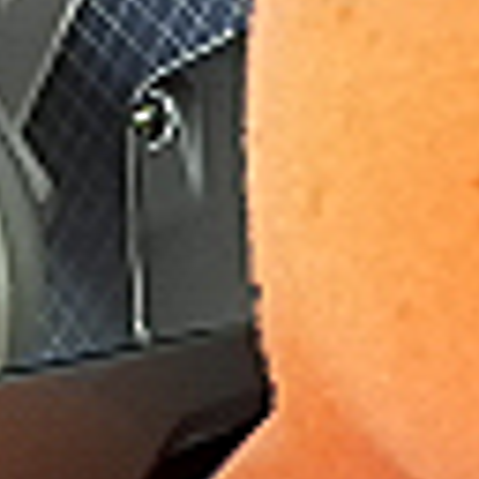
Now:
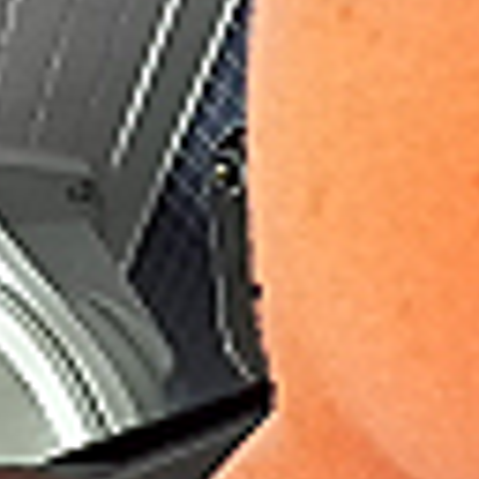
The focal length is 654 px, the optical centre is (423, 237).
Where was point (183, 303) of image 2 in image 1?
[67, 180]
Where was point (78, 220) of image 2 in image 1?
out of view
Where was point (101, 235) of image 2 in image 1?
out of view
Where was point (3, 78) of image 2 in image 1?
out of view
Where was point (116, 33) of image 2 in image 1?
out of view
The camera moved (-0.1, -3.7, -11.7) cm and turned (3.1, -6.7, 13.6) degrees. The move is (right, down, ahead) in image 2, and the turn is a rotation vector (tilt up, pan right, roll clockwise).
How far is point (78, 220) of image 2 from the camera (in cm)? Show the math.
In image 1: out of view, so can't triangulate
Estimated depth ≈ 124.4 cm
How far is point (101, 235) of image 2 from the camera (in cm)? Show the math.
In image 1: out of view, so can't triangulate
Estimated depth ≈ 131.2 cm
